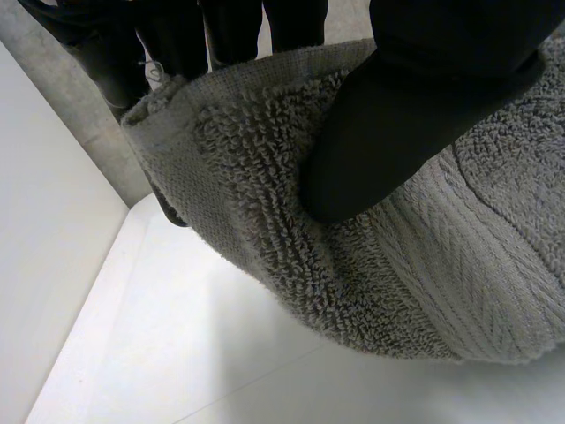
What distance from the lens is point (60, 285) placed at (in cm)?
38.8

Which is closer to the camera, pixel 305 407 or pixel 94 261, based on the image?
pixel 305 407

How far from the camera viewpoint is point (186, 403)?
0.21 metres

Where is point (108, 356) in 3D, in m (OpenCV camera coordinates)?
(-0.150, 0.121, 0.295)

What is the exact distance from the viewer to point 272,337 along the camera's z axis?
226 mm

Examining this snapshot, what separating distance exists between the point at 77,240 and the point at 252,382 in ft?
1.22

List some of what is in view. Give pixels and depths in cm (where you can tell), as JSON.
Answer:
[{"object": "table", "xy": [177, 354], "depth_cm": 25.4}, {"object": "towel", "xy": [266, 203]}]

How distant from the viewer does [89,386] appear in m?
0.27

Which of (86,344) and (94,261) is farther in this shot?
(94,261)

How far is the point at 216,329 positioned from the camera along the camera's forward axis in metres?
0.26

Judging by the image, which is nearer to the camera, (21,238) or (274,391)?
(274,391)

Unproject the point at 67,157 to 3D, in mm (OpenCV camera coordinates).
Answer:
(-344, -91, 548)

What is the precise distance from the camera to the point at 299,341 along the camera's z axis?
0.701 ft

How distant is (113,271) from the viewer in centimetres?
44.8

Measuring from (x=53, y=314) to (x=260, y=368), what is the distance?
0.27 m

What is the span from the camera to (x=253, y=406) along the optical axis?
189mm

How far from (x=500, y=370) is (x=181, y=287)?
0.27 meters

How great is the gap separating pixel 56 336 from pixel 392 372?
33.5cm
